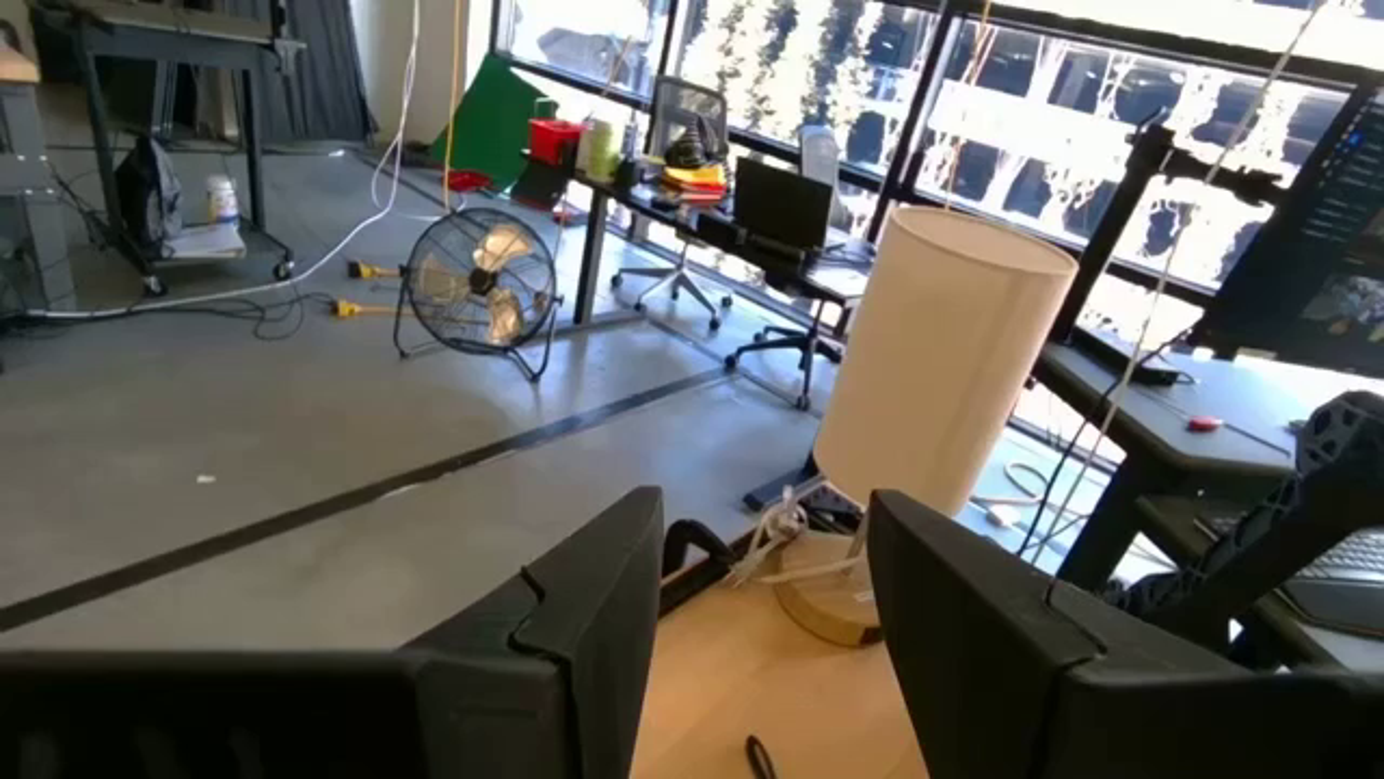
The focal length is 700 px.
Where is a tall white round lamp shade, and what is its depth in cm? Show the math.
Location: (941, 358)
Edge pixels: (848, 335), (1018, 398)
Size in the image = √((1018 - 848)² + (398 - 335)²) = 181 px
Physical size ≈ 15.1 cm
Depth = focal length · physical size / size in the image = 700 · 15.1 / 181 = 58.4 cm
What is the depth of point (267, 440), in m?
2.083
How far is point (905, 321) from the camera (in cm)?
56.7
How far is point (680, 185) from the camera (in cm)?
262.2
